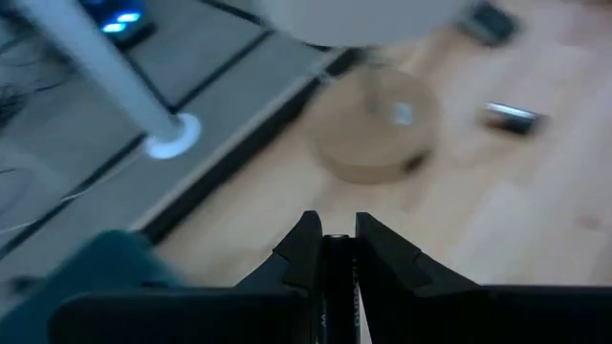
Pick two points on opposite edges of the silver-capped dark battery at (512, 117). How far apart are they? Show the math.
Physical size ≈ 2.5 cm
Endpoints: (509, 130), (515, 107)
Size in pixels = √((515 − 509)² + (130 − 107)²) = 24 px
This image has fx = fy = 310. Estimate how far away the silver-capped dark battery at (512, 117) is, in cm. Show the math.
Depth = focal length × physical size / size in pixels = 310 × 2.5 / 24 = 32.3 cm
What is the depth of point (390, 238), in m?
0.08
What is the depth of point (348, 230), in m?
0.30
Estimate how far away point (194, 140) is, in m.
1.55
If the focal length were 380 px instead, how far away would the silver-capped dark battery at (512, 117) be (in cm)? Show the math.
Depth = focal length × physical size / size in pixels = 380 × 2.5 / 24 = 39.6 cm
